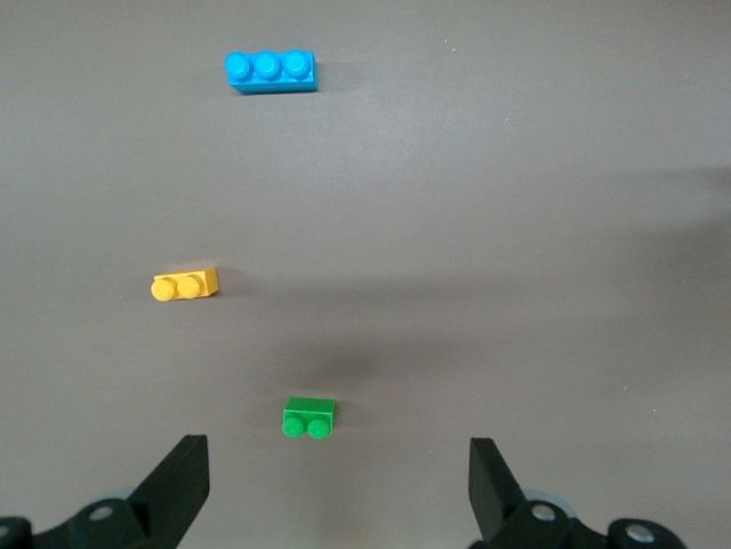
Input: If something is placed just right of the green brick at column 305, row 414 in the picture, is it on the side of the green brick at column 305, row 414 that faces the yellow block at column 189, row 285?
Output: no
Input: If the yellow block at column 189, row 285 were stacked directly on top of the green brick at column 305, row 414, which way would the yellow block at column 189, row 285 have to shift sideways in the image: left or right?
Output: right
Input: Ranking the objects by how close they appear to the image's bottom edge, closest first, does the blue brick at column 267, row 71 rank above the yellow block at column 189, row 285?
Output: no
